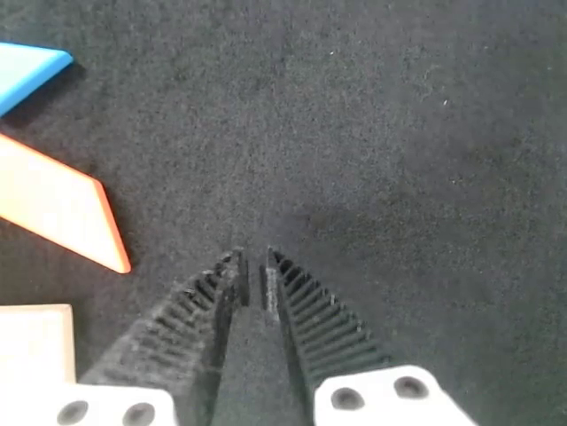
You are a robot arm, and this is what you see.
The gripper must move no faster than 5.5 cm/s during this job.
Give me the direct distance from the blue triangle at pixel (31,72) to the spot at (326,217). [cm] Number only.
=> 12
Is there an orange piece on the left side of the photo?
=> Yes, there is.
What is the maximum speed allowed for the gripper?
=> 5.5 cm/s
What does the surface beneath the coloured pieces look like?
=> It is a dark, slightly fuzzy surface that looks like fabric or felt.
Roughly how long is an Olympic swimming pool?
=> 50 metres
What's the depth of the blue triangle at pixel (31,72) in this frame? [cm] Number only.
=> 14
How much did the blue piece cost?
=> Can't tell from the photo.
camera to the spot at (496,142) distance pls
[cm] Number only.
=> 16
